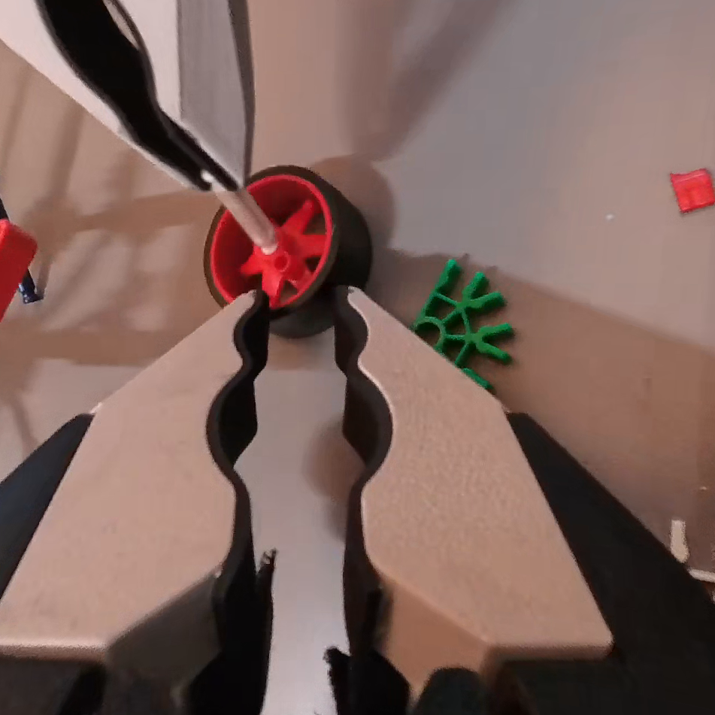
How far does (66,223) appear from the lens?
0.734 feet

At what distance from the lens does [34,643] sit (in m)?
0.060

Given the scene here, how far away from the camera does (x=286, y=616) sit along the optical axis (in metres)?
0.155

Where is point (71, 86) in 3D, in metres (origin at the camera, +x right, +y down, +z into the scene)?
(-0.054, -0.051, 0.109)

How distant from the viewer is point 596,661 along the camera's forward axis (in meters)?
0.064

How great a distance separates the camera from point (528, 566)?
7.3 centimetres

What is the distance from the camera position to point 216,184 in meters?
0.131

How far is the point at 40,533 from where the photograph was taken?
0.072 metres

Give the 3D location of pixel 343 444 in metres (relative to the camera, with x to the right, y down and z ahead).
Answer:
(-0.005, 0.023, 0.158)

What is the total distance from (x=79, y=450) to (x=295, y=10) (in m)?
0.166

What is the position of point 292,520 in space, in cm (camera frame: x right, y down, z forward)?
(-1.8, 4.3, 16.0)

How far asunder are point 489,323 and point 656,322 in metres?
0.034

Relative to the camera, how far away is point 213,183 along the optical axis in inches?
5.19

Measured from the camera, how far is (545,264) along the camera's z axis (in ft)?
0.475
